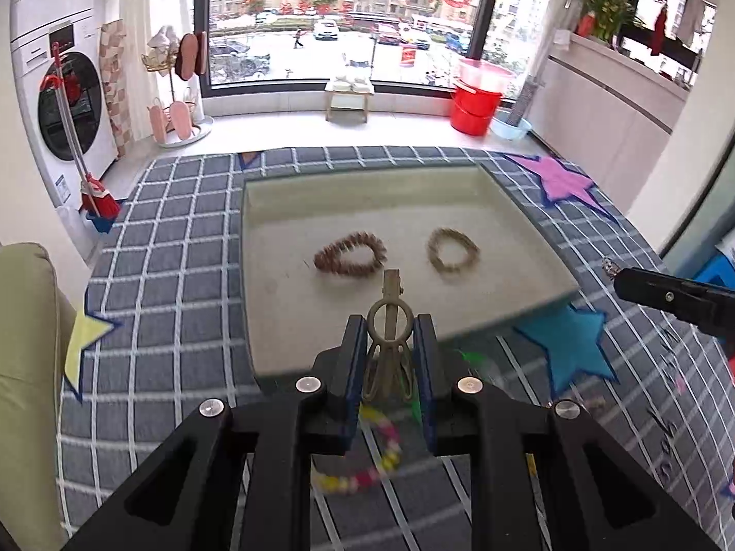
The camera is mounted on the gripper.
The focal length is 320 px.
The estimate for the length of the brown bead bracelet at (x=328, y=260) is 5.5 centimeters.
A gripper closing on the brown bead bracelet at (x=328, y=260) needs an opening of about 3.8 centimeters.
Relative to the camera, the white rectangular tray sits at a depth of 23.6 centimeters.
